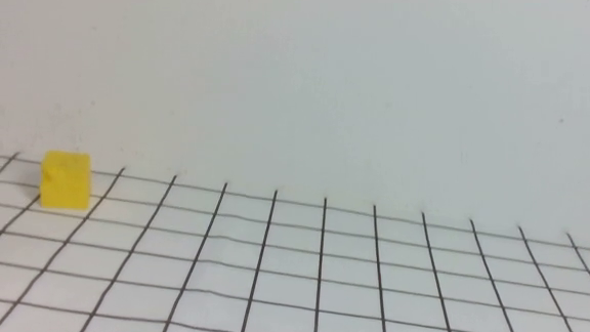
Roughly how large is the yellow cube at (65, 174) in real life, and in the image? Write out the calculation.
Physical size ≈ 4.6 cm
Endpoints: (64, 207), (67, 153)
Size in the image = √((67 − 64)² + (207 − 153)²) = 54 px
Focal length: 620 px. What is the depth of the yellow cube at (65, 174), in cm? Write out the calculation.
Distance from the camera = focal length × physical size / size in the image = 620 × 4.6 / 54 = 52.8 cm
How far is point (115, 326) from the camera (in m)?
0.394
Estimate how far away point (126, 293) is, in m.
0.424
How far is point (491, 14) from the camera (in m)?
0.508
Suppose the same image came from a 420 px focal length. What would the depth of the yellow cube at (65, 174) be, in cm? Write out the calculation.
Distance from the camera = focal length × physical size / size in the image = 420 × 4.6 / 54 = 35.8 cm
